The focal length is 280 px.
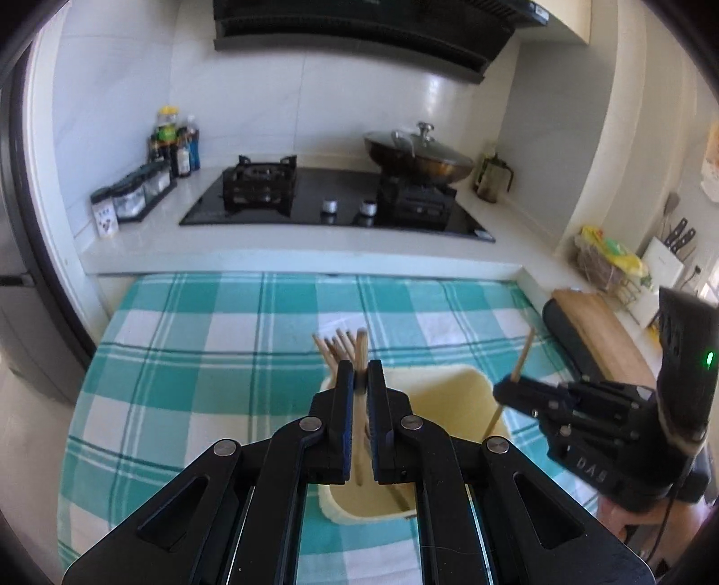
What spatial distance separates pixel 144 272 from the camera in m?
0.435

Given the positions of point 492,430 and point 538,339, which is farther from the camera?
point 538,339

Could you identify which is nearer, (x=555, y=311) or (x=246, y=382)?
(x=246, y=382)

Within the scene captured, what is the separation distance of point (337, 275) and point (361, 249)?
6.5 centimetres

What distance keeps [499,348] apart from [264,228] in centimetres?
49.2

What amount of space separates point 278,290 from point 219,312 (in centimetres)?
10.8

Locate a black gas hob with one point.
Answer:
(333,197)

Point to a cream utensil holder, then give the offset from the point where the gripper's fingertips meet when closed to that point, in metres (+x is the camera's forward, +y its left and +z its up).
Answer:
(454, 383), offset (0.123, -0.096, -0.049)

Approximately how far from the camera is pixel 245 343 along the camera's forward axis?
14.72 inches

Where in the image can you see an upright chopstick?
(362, 344)

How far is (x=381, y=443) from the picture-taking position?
7.1cm

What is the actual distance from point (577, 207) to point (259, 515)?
35.40 inches

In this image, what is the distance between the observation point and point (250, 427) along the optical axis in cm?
28.5

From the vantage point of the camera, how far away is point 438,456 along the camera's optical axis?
6.1cm

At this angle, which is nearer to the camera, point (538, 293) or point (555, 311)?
point (555, 311)

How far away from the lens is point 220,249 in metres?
0.444

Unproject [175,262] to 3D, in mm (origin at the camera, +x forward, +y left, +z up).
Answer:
(436, 338, 67)

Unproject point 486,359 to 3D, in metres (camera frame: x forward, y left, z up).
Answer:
(0.419, -0.215, -0.102)

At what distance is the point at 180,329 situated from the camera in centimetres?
36.5

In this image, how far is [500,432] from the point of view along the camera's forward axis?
20.2cm
